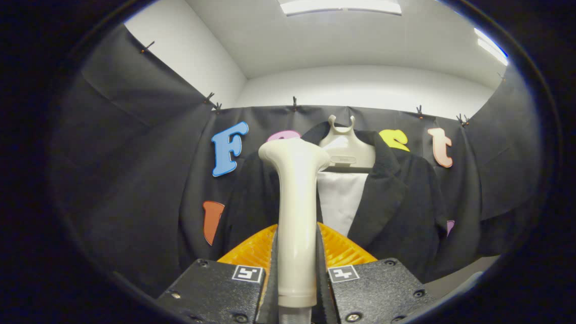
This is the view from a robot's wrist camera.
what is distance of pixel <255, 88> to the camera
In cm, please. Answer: Around 195 cm.
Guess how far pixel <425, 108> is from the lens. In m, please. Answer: Around 0.87 m.
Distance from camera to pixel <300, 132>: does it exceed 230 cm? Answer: Nope.
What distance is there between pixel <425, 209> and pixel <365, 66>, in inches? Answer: Around 76 in.
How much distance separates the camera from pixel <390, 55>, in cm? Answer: Around 126 cm.
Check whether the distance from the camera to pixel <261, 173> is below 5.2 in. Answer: Nope.
